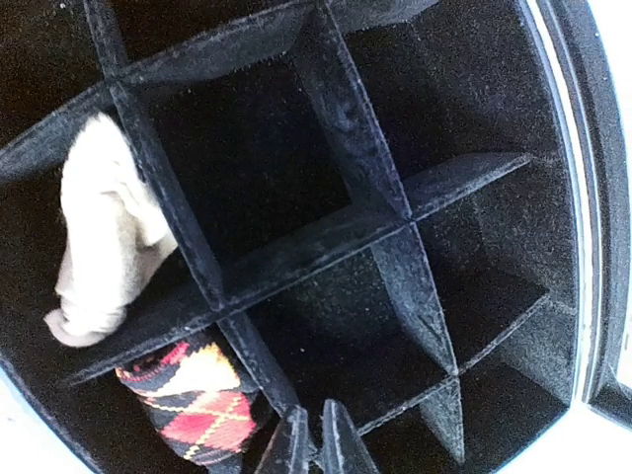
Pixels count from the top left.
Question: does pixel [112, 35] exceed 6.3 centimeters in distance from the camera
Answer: yes

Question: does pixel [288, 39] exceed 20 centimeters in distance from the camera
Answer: no

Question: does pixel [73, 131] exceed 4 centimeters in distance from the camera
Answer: yes

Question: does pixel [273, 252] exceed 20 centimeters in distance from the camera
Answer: no

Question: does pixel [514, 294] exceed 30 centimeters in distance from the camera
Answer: no

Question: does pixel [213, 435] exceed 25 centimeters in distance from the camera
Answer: no

